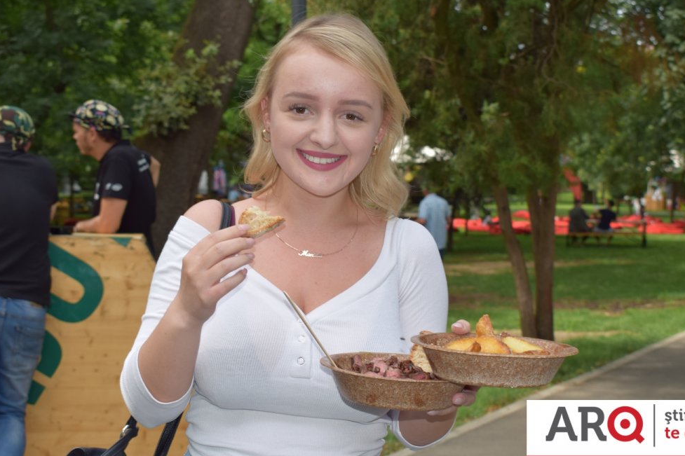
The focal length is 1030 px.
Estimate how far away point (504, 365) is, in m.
2.16
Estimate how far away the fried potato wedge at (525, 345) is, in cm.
229.3
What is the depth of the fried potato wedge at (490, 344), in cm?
223.6
